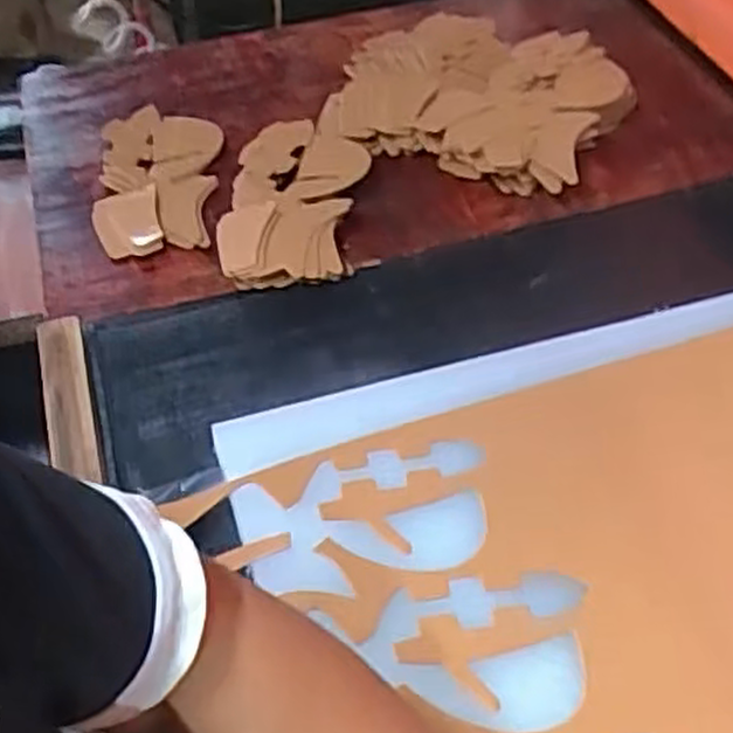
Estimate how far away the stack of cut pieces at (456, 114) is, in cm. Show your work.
Edge pixels: (351, 56), (613, 129)
Real span ~ 26.2 cm
Span in the image = sqrt((613 - 351)**2 + (129 - 56)**2) = 272 px
Focal length ~ 900 px
Depth = focal length * real span / span in the image = 900 * 26.2 / 272 = 86.7 cm
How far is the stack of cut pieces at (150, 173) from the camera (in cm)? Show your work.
Edge pixels: (147, 105), (147, 256)
Real span ~ 14.3 cm
Span in the image = 256 - 105 = 151 px
Depth = focal length * real span / span in the image = 900 * 14.3 / 151 = 85.2 cm
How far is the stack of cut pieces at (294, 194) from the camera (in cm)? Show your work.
Edge pixels: (291, 121), (291, 283)
Real span ~ 14.3 cm
Span in the image = 283 - 121 = 162 px
Depth = focal length * real span / span in the image = 900 * 14.3 / 162 = 79.4 cm
